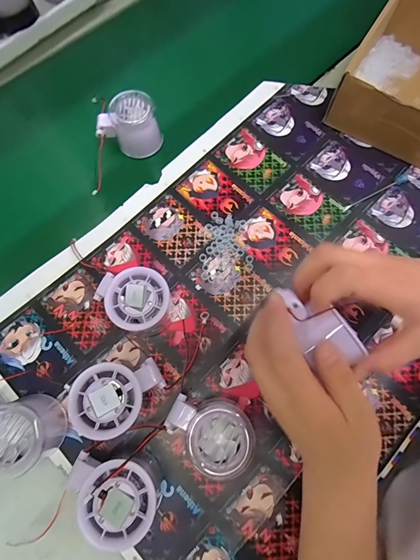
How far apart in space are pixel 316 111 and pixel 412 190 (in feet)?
0.513

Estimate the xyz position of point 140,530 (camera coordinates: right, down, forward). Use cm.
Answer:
(-5.2, 18.9, 23.7)

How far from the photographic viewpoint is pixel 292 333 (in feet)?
0.722

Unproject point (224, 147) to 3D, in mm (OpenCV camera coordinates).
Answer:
(19, -168, 400)

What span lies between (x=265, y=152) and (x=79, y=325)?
302 mm

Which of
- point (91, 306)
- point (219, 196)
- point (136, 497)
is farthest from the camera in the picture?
point (219, 196)

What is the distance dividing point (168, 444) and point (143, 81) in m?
0.717

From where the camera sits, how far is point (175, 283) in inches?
13.85

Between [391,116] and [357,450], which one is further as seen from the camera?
[391,116]

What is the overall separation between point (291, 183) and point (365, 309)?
21.8cm

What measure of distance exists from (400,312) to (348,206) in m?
0.196

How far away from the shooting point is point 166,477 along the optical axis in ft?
0.962

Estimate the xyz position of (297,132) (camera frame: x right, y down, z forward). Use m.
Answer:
(0.112, -0.189, 0.406)

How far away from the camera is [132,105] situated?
0.383 m

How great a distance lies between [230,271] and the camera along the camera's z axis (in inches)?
13.88

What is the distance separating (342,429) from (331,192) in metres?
0.275

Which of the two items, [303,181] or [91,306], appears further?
[303,181]

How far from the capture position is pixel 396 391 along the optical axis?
12.18 inches

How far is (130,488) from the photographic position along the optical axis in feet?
0.801

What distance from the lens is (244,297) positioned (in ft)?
1.130

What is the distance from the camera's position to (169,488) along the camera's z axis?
29.0 cm

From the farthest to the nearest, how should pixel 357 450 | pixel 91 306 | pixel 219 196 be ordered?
pixel 219 196
pixel 91 306
pixel 357 450

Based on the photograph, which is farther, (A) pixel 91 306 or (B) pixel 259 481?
(A) pixel 91 306
